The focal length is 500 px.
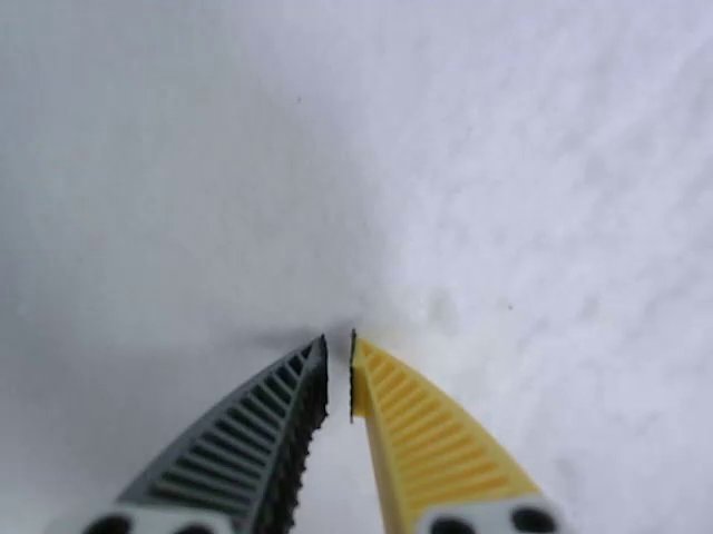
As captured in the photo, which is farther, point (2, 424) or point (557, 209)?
point (2, 424)

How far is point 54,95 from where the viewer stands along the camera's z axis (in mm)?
119

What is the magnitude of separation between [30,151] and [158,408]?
7.3 centimetres

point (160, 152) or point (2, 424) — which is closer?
point (160, 152)

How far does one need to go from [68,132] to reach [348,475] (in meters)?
0.115

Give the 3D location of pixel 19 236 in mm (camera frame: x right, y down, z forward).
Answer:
(-85, -8, 128)

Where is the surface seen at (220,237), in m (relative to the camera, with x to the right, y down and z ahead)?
(-0.034, -0.008, 0.126)

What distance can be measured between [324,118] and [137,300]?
0.221 feet

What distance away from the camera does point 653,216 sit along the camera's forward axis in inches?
4.72

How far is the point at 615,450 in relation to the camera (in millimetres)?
135

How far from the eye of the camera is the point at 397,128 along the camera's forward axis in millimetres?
118

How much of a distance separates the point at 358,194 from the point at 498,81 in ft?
0.134

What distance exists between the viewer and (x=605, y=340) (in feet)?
0.419

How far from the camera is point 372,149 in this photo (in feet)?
0.392

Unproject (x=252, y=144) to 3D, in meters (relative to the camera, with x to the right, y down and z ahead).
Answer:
(-0.025, -0.030, 0.121)

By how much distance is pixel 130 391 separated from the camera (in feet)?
0.453

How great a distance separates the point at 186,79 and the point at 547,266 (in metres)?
0.097

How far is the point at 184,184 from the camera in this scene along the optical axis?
0.123 meters

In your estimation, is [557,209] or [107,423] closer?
[557,209]

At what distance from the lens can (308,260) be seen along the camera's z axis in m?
0.127

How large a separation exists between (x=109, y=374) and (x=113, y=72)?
7.8 centimetres
